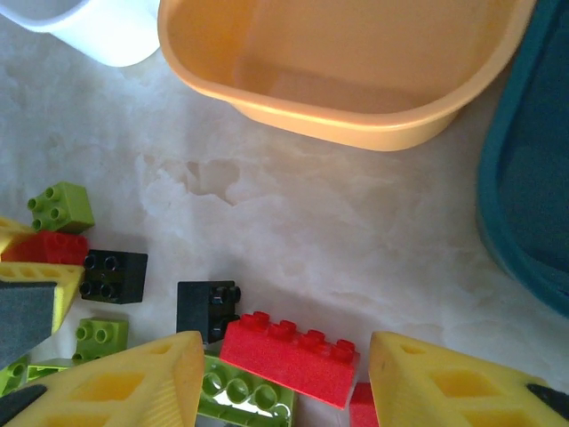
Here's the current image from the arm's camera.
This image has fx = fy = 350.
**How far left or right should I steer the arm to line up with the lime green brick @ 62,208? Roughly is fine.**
I'd say 15cm to the left.

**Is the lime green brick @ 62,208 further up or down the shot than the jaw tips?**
In the shot, the lime green brick @ 62,208 appears further up.

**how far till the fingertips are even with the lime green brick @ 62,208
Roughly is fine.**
15cm or so.

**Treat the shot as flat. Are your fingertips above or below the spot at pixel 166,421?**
In the shot, the fingertips are above the spot at pixel 166,421.

